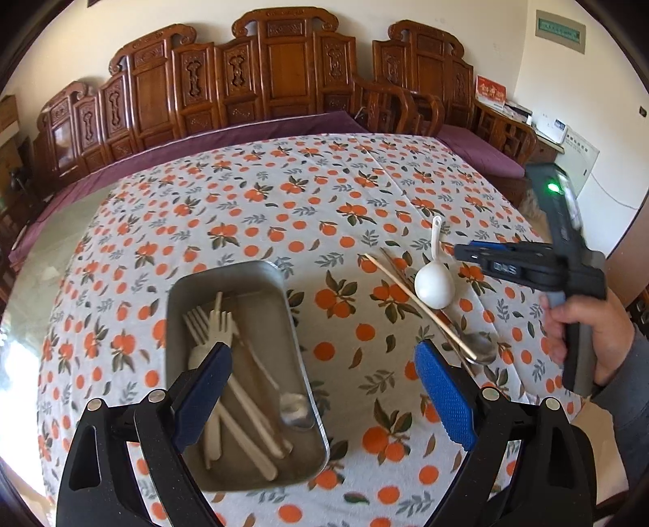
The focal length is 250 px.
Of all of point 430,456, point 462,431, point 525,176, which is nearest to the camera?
point 462,431

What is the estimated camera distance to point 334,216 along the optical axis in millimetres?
381

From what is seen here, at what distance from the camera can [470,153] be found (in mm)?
839

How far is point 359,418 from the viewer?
20.6 cm

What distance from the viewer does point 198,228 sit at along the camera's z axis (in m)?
0.361

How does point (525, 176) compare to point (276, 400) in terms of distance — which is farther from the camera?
point (525, 176)

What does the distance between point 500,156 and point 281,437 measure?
1.397m

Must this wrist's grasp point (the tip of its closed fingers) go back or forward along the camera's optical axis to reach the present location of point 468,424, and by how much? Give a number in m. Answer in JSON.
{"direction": "back", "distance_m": 0.068}

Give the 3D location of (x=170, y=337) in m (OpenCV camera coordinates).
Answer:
(-0.145, 0.059, 0.199)

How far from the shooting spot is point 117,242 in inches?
13.55

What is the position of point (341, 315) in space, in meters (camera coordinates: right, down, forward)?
(0.019, 0.044, 0.276)

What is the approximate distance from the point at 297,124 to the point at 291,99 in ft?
0.692

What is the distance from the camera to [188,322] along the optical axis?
0.239 meters

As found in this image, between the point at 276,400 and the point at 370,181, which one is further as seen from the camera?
the point at 370,181

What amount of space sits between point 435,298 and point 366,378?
123 millimetres

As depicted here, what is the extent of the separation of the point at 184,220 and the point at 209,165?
0.686 feet

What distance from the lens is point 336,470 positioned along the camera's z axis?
17.3 cm

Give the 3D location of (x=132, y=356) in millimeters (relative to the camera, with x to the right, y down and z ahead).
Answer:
(-234, 99, 225)

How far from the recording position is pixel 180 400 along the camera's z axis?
0.069 m

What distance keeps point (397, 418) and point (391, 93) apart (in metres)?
0.951

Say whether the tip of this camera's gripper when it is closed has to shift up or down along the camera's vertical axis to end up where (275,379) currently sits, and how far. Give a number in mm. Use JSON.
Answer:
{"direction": "down", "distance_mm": 67}

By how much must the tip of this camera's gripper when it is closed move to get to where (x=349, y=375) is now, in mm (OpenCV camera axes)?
(25, 64, 103)

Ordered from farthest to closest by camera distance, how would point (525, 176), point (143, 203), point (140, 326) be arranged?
point (525, 176)
point (143, 203)
point (140, 326)

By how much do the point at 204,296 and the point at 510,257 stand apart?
1.002 feet

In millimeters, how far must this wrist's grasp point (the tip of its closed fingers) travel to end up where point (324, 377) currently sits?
120

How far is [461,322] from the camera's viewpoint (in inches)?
10.63

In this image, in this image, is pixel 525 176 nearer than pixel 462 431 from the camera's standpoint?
No
